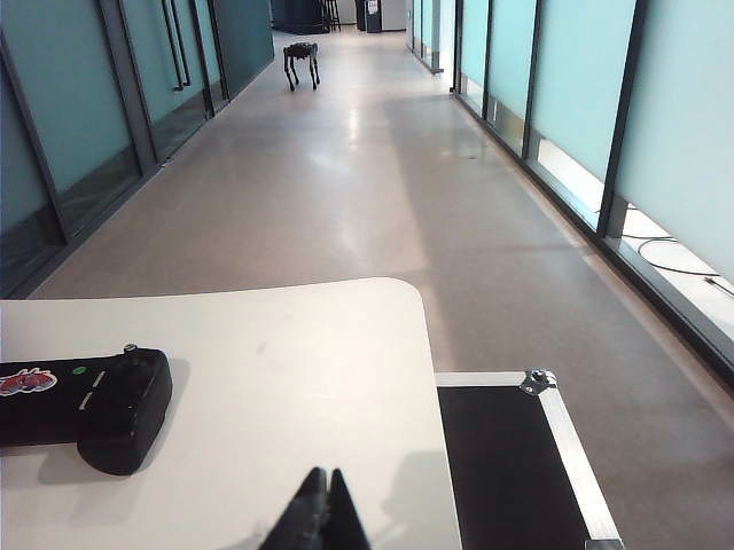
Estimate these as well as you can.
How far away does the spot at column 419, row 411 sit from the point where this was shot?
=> Depth: 41.7 cm.
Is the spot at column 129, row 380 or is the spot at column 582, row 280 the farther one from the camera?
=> The spot at column 582, row 280 is more distant.
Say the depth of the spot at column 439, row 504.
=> Roughly 34.5 cm from the viewpoint.
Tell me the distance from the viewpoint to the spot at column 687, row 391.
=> That's 142.9 cm.
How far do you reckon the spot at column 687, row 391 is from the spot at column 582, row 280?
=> Just about 62.1 cm.
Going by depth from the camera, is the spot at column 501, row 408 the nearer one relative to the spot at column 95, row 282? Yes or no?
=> yes
